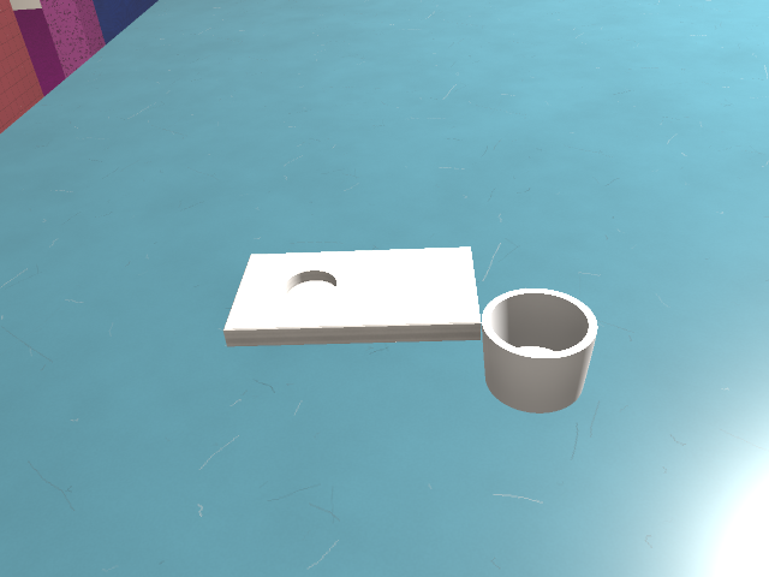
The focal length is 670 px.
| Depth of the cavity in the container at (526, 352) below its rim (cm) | 2.3 cm |
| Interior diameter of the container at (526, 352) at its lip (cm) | 3.1 cm |
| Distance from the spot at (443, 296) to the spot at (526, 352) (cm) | 6.1 cm |
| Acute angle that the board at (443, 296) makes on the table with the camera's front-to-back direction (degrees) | 86° |
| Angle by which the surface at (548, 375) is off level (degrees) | 86° |
